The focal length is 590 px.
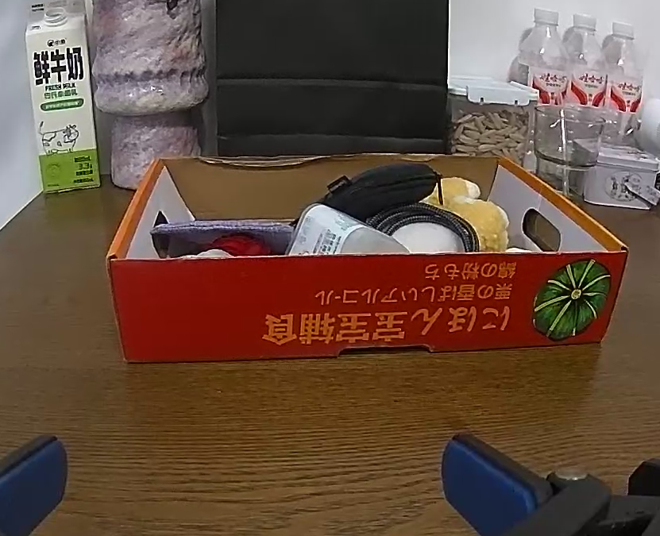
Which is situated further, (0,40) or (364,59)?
(0,40)

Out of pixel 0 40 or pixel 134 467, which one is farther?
pixel 0 40

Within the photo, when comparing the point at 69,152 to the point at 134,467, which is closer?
the point at 134,467

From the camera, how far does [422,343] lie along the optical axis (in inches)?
14.55

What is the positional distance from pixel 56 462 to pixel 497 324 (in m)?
0.30

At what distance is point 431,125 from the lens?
2.157 ft

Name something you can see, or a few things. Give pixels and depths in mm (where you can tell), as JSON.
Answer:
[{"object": "orange-red cardboard box", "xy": [364, 311], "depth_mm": 352}, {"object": "small white bottle", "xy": [333, 232], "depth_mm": 384}, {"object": "yellow plush toy", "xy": [480, 220], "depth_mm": 452}, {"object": "black paper bag", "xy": [333, 25], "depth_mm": 611}, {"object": "coiled cable", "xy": [420, 224]}, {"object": "milk carton", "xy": [63, 105], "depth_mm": 630}]

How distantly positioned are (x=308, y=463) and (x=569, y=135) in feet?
1.86

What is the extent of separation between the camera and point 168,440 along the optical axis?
29.2cm

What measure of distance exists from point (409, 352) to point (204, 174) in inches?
10.58

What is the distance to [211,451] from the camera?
0.942 ft

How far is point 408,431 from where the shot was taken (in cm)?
30.8

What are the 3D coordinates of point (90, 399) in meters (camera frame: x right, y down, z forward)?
(-0.138, 0.076, 0.319)

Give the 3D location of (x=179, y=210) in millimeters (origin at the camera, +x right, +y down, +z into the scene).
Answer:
(-133, -52, 515)

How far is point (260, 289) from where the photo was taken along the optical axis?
0.34 metres

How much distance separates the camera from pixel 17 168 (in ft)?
2.47

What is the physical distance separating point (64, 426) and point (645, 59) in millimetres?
862

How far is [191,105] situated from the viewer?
2.097ft
